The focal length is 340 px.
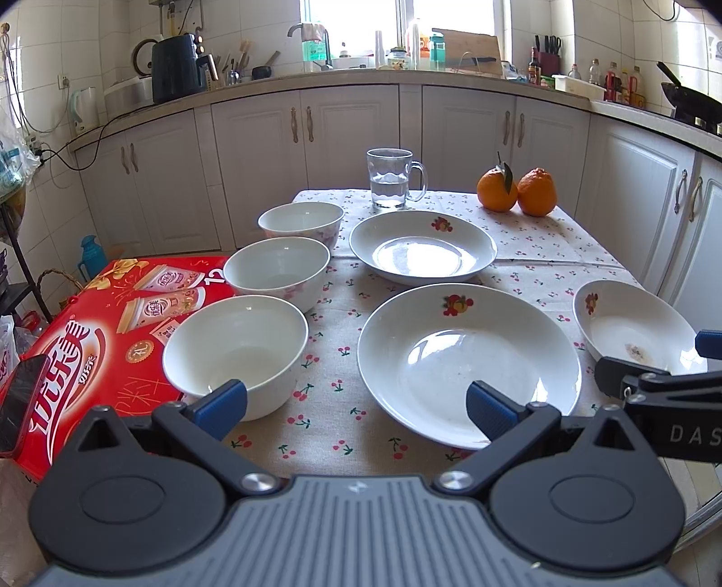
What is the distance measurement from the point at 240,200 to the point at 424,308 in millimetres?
1238

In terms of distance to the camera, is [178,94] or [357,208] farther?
[178,94]

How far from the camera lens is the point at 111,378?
29.1 centimetres

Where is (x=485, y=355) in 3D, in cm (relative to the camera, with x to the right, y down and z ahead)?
(11.1, 4.4, 27.5)

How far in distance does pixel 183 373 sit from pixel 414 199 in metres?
0.480

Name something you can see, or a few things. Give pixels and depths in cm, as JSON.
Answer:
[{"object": "red carton", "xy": [90, 325], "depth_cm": 36.8}]

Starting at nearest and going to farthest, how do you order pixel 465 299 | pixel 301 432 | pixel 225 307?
1. pixel 301 432
2. pixel 225 307
3. pixel 465 299

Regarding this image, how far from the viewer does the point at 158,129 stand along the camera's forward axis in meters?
1.104

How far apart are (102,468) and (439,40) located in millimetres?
1557

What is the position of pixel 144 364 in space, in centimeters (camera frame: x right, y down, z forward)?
(-23.3, 6.6, 31.0)

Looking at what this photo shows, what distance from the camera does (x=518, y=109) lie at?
103.6 cm

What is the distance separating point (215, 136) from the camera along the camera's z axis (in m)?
1.149

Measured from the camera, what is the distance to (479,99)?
1037 millimetres

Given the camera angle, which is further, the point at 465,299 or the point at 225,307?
the point at 465,299

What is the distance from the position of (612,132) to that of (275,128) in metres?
1.316

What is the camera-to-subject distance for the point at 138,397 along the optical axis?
0.894 ft

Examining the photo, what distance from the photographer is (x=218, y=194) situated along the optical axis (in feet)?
4.272

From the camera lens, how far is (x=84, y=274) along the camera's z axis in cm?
117.5
